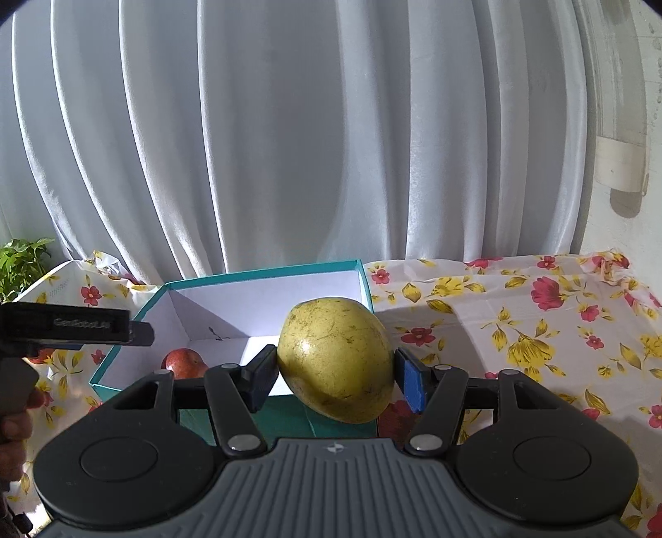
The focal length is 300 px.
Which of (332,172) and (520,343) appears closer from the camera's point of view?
(520,343)

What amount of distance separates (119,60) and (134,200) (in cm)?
29.3

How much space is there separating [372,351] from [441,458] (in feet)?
0.216

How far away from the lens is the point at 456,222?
0.530 m

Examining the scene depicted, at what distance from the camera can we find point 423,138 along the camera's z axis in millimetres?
455

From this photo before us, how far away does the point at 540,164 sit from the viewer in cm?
47.7

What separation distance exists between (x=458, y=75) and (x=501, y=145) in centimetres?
14.4

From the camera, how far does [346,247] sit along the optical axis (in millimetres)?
576

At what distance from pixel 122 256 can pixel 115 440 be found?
0.658 m

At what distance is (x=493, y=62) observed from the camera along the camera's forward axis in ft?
1.212

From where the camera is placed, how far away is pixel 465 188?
1.613 ft

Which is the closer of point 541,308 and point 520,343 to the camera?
point 520,343

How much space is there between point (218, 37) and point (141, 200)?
35.4 cm

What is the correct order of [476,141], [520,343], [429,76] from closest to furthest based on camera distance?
[520,343] < [429,76] < [476,141]

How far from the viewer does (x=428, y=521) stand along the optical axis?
3.5 cm

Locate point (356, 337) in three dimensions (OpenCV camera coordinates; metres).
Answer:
(0.008, 0.022, 0.117)

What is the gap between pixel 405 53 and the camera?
1.282ft

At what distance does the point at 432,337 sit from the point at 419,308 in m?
0.068

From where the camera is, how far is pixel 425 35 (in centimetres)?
36.0

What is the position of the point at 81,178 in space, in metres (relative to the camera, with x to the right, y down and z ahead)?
(-0.551, -0.218, 0.474)

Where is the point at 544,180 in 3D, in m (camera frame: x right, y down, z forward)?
(0.419, -0.198, 0.494)

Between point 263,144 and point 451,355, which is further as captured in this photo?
point 263,144

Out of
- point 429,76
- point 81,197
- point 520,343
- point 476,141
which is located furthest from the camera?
point 81,197
